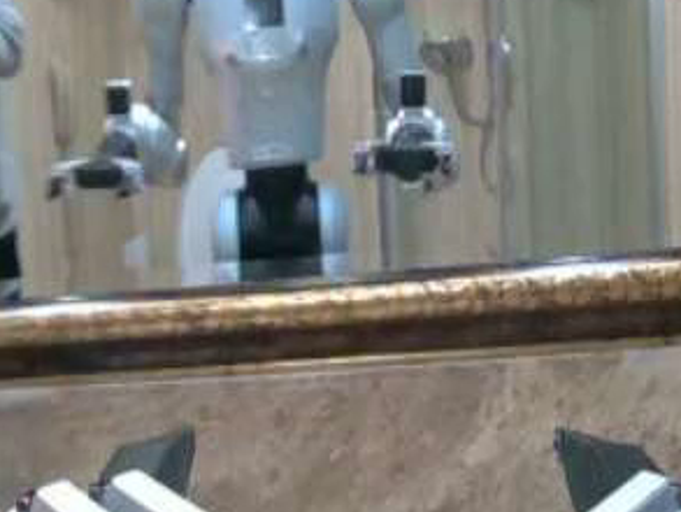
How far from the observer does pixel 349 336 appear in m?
0.600

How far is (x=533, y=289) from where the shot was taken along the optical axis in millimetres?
571

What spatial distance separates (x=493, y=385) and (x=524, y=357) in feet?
0.093

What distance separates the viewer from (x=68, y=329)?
2.001 feet

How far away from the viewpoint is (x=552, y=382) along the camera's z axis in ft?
1.917

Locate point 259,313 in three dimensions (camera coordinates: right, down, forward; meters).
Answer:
(-0.064, 0.032, 0.599)

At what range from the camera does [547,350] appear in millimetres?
585

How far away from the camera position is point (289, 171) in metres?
1.442

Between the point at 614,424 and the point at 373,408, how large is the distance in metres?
0.184

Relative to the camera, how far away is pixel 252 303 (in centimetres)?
59.5

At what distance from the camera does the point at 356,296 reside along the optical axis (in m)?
0.587

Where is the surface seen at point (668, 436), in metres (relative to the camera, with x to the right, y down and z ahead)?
(0.247, 0.101, 0.577)

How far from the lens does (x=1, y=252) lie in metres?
1.749

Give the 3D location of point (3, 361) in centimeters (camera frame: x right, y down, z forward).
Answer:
(-27.7, 6.4, 62.2)

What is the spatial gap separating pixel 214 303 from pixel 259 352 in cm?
4.7

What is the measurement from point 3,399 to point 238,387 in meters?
0.198
